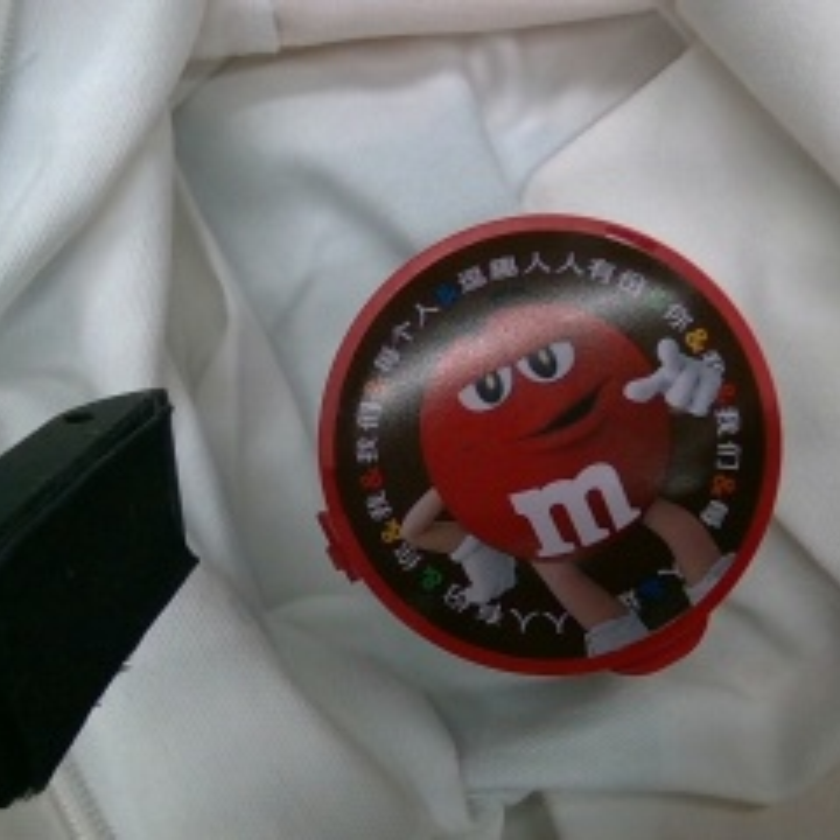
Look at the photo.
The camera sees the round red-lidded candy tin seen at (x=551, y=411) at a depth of 4.1 inches.
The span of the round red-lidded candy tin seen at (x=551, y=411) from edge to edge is 2.5 inches.
